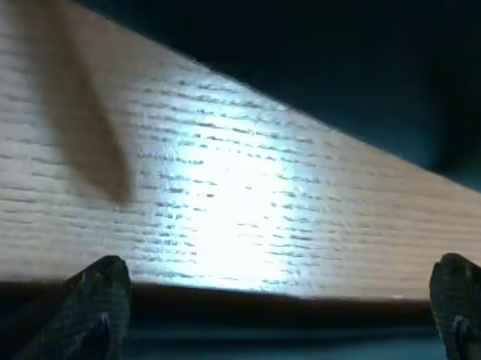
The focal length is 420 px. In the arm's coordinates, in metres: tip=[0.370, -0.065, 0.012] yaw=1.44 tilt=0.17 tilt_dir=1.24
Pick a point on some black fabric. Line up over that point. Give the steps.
Black fabric: at (463, 23)
Going straight down, the gripper lands at: (265, 213)
Error right in the image ≈ 0.047 m
Error up in the image ≈ 0.051 m
Image right, in the arm's axes = (cos(yaw), sin(yaw)) = (cos(1.44), sin(1.44)) = (0.130, 0.991)
Image up, in the arm's axes = (-sin(yaw), cos(yaw)) = (-0.991, 0.130)
Move = error right × image right + error up × image up = 0.047 × (0.130, 0.991) + 0.051 × (-0.991, 0.130) = (-0.044, 0.053) m
Target = tip + move = (0.370, -0.065) + (-0.044, 0.053) = (0.326, -0.012) m
Length of the move = √((-0.044)² + 0.053²) = 0.069 m
Lined up before moving (within 0.02 m)? 0.069 ≥ 0.02, so no
